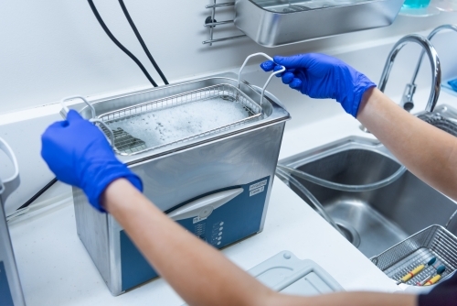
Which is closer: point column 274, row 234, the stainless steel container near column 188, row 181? That's the stainless steel container near column 188, row 181.
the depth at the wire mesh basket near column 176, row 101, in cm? Looks like 99.8 cm.
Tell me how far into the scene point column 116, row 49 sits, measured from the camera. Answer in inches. Somewhere near 42.3 in.
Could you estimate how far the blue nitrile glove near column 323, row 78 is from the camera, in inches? Roughly 42.3 in.
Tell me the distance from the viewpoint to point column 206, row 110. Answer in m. Somewhere near 0.987 m.
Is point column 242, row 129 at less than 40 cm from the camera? no
